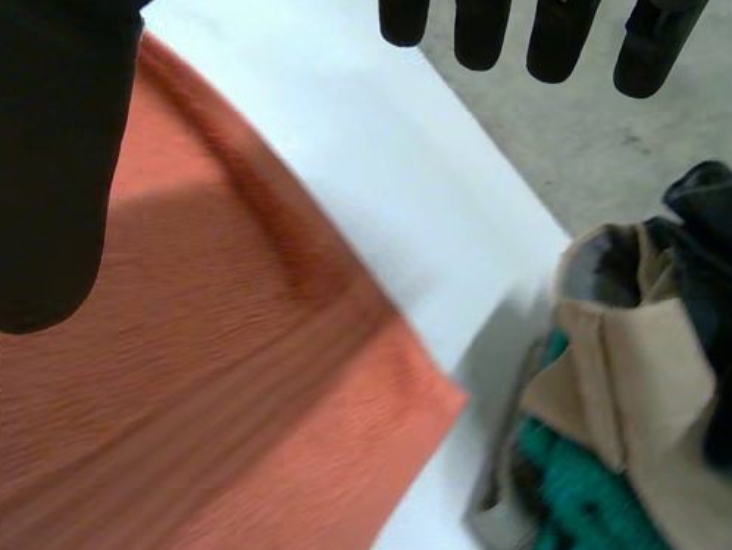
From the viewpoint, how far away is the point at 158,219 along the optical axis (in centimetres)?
20.6

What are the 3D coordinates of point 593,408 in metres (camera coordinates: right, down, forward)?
(0.078, 0.046, 0.199)

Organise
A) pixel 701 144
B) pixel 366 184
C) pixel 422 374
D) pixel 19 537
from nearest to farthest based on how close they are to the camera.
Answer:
1. pixel 19 537
2. pixel 422 374
3. pixel 366 184
4. pixel 701 144

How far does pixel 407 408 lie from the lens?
237 mm

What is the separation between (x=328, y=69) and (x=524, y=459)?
284 mm

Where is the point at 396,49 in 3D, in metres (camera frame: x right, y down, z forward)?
(0.029, -0.216, 0.553)

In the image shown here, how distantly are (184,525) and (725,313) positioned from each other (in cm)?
18.4

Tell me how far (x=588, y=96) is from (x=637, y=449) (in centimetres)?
46.5

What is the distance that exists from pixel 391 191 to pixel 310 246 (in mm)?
128

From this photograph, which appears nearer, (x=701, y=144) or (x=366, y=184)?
(x=366, y=184)

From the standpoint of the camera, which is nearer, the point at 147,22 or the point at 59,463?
the point at 59,463

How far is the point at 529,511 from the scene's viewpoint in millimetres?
235

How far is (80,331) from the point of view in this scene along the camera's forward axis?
166mm

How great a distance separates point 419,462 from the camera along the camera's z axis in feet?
0.751

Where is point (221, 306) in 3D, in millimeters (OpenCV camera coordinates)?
(-51, 11, 205)

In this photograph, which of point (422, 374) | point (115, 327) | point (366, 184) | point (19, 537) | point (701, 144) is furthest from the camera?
point (701, 144)

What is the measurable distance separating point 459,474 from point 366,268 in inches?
3.95

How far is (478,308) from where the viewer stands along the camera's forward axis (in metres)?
0.356

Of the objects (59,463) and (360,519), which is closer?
(59,463)

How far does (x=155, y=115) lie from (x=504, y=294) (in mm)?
256

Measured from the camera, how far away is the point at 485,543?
0.234m

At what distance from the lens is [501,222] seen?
1.583ft

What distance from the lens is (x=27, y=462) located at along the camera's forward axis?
14.0 cm
